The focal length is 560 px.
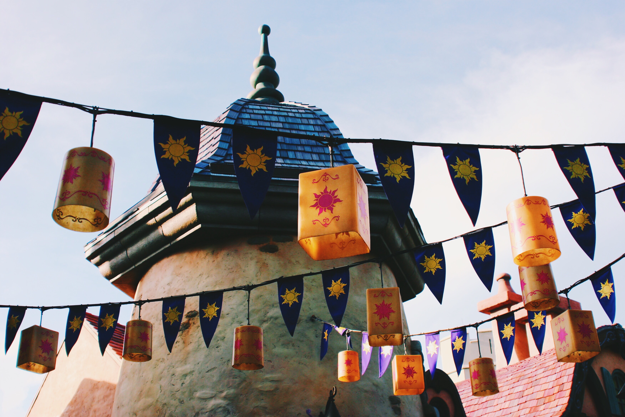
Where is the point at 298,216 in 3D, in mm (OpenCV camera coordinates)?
(-78, 45, 3164)

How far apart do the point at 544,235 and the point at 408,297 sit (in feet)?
14.3

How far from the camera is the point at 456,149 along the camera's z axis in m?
3.77

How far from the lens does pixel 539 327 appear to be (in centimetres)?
613

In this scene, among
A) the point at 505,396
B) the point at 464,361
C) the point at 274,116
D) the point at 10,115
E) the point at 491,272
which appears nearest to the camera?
the point at 10,115

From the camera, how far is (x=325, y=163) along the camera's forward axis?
6.91 metres

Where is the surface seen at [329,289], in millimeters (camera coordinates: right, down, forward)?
(155, 751, 5180)

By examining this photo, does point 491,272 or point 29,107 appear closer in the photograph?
point 29,107

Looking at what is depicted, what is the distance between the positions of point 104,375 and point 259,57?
19.8ft

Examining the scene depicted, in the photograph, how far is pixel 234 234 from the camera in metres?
6.18

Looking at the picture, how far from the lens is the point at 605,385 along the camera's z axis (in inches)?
375

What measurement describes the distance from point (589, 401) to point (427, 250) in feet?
20.0

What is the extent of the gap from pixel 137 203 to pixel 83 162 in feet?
13.9

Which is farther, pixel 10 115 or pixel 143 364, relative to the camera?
pixel 143 364

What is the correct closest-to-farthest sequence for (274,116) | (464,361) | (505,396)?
(274,116) → (505,396) → (464,361)

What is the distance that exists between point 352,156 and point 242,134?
4057 mm

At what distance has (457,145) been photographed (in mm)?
3762

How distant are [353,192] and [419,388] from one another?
3.26 m

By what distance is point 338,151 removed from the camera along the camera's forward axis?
7367 mm

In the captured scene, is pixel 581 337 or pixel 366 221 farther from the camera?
pixel 581 337

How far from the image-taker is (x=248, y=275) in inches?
233

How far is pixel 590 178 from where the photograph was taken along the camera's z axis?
398cm

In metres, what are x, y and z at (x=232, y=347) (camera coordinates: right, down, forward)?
(-0.78, 1.36, 5.49)
